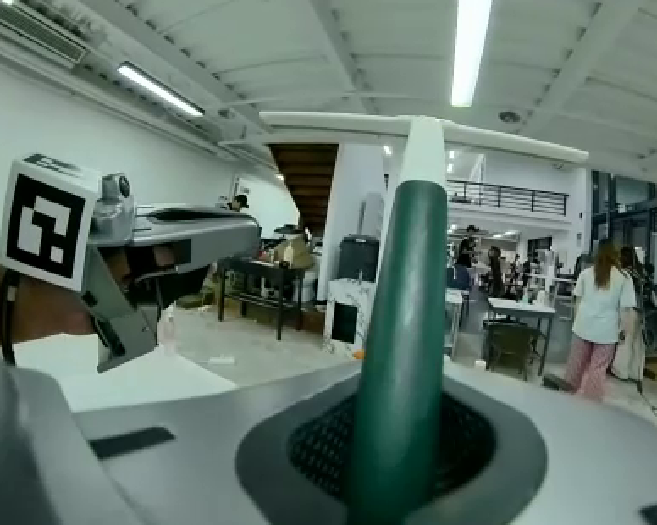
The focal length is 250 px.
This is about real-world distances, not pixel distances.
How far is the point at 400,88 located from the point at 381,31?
0.79m

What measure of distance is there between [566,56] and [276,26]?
2.35 m

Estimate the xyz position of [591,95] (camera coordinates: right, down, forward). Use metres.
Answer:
(2.280, -1.485, 1.206)

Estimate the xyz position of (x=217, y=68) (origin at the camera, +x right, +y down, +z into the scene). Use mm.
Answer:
(-1336, -2028, 2368)

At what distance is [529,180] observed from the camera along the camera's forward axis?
4.41 m

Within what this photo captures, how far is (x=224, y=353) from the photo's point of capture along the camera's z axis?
103.04 inches

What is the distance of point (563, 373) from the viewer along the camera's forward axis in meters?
2.06

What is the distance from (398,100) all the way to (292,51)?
1.25m

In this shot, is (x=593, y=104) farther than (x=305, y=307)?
No

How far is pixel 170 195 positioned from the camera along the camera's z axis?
4.19m

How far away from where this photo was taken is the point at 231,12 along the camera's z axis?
153.4 cm

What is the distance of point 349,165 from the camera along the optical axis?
3.71 m

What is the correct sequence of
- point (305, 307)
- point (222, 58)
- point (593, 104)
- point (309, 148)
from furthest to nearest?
point (309, 148), point (305, 307), point (222, 58), point (593, 104)

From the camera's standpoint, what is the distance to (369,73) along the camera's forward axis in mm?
2060

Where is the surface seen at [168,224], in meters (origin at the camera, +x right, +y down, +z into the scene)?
(-0.127, -0.026, 0.196)

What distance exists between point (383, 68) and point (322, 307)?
2.90 meters

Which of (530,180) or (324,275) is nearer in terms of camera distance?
(324,275)

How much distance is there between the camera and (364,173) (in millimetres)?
4222

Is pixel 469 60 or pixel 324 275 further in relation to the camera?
pixel 324 275

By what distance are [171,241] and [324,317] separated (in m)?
3.25

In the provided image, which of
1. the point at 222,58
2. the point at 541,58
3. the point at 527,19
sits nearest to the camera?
the point at 527,19

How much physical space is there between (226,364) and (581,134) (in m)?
4.59

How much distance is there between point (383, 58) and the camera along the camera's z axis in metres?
1.80
